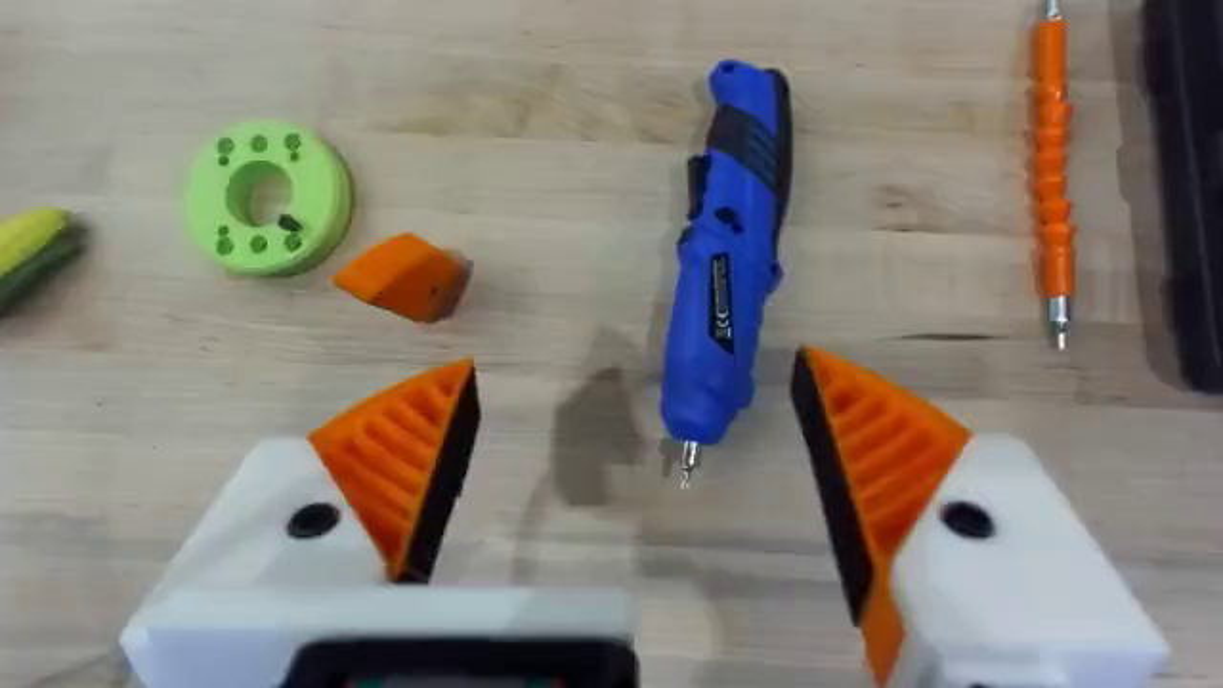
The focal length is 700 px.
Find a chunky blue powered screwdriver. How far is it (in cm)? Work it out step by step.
Location: (729, 283)
Opposite edges: (709, 445), (750, 65)
Size in pixels = √((750 − 709)² + (445 − 65)²) = 382 px
Actual size ≈ 20.0 cm
Depth = focal length × actual size / size in pixels = 700 × 20.0 / 382 = 36.6 cm
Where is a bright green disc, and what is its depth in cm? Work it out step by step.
Location: (281, 247)
Opposite edges: (186, 197), (350, 197)
Size in pixels = 350 − 186 = 164 px
Actual size ≈ 8.9 cm
Depth = focal length × actual size / size in pixels = 700 × 8.9 / 164 = 38.0 cm
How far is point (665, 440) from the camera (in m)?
0.386
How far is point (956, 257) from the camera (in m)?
0.392
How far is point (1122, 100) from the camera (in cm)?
39.8
